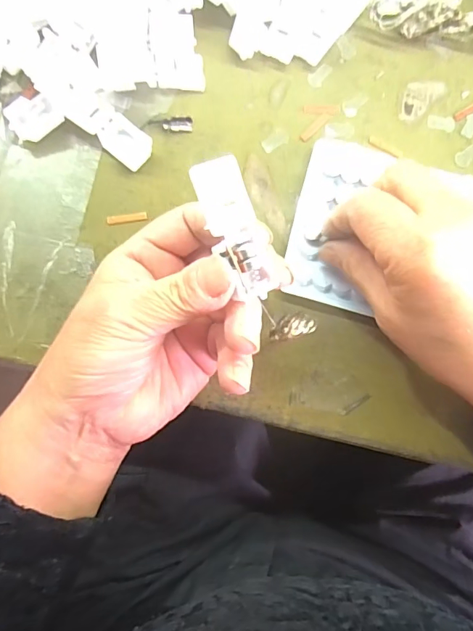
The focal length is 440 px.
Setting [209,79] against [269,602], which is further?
[209,79]

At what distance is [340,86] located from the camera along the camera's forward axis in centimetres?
27.3

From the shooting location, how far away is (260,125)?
0.865 ft

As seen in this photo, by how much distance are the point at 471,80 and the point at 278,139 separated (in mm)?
132

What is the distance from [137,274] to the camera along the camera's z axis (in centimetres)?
19.9

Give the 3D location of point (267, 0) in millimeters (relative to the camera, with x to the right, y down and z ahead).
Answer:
(18, -188, 265)

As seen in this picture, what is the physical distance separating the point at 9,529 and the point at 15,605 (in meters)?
0.042

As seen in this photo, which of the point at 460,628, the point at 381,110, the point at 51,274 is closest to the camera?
the point at 460,628

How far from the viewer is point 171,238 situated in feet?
0.669

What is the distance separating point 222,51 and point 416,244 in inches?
7.04

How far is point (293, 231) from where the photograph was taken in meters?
0.252

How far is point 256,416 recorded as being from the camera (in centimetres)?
24.3

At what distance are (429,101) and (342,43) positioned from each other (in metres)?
0.065

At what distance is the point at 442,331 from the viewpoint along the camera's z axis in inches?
7.09

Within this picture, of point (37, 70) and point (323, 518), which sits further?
point (323, 518)

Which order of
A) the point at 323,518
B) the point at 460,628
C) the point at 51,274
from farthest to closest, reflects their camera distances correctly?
the point at 323,518 > the point at 51,274 > the point at 460,628

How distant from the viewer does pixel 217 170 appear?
0.173 m

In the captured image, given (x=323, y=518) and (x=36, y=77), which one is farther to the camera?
(x=323, y=518)

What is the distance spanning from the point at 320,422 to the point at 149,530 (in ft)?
0.537

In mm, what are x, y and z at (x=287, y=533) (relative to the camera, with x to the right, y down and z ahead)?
(39, 164, 334)

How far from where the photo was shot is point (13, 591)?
0.664ft

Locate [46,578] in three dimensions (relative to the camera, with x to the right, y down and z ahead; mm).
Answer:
(-91, 125, 211)
